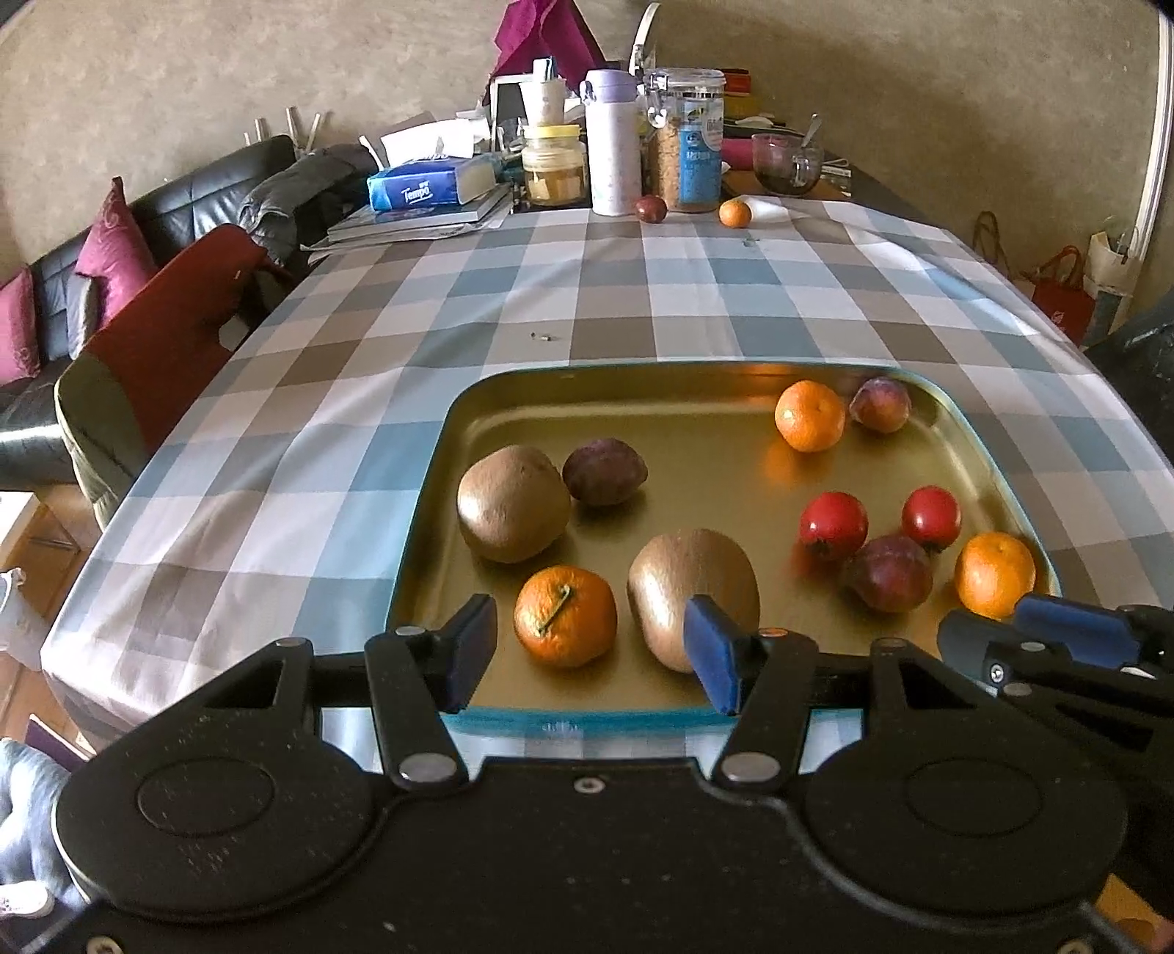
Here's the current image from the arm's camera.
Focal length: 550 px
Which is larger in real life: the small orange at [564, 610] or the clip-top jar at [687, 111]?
clip-top jar
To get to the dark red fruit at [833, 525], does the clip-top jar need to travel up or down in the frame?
down
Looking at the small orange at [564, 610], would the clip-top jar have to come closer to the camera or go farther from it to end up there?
closer
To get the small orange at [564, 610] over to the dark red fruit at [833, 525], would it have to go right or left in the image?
right
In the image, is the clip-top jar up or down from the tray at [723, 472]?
up
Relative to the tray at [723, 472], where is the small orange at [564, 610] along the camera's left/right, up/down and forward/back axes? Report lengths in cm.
8.3 to the left, 5.5 down, 9.0 back
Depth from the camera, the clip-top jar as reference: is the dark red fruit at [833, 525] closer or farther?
closer
